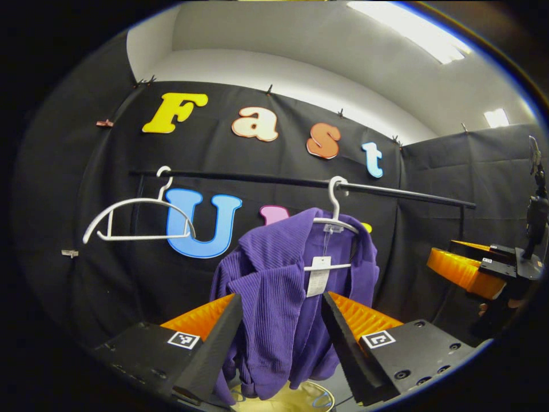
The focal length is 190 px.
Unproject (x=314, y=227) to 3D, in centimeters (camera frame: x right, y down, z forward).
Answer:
(6.3, 3.8, 27.8)

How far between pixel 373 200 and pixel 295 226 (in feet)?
2.835

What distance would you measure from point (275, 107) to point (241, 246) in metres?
0.934

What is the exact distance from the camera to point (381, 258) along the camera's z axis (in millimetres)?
879

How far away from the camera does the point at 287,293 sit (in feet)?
0.725

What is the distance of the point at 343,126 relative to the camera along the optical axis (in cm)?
97.9

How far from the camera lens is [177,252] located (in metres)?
0.643

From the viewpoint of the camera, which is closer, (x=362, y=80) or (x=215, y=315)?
(x=215, y=315)

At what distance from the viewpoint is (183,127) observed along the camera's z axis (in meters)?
0.708

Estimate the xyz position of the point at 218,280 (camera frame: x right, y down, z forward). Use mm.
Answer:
(-73, 108, 208)

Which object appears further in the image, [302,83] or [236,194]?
[302,83]

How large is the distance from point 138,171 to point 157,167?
1.061 feet

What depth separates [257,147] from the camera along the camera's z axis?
30.95 inches

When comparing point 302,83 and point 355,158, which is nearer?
point 355,158

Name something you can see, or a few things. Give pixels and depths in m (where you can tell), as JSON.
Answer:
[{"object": "hamper", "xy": [293, 400]}, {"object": "purple garment", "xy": [282, 297], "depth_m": 0.217}]

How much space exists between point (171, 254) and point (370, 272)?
27.42 inches

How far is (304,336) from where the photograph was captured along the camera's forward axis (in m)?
0.278

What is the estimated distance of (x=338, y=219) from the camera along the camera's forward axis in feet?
1.034
